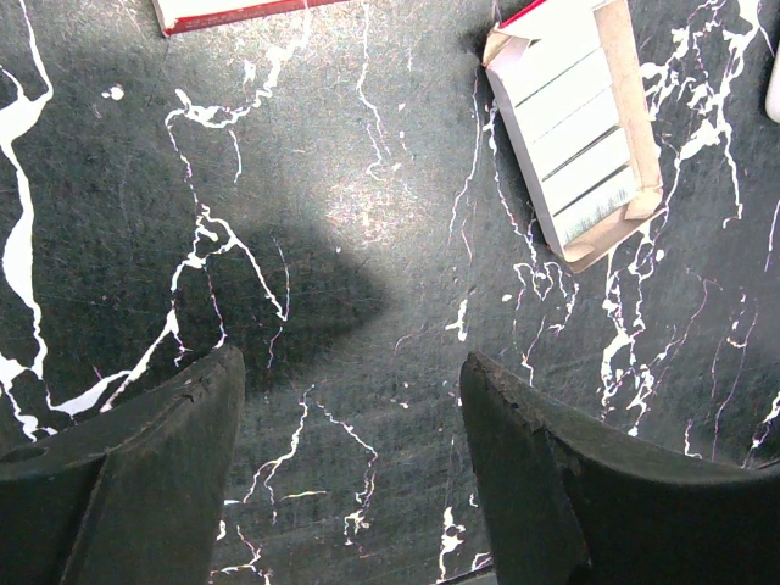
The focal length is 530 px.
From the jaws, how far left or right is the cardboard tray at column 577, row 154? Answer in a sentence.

Seen from the wrist camera, the cardboard tray at column 577, row 154 is offset from the fingertips by 2.8 inches right.

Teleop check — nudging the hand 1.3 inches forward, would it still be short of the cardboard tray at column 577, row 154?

Yep.

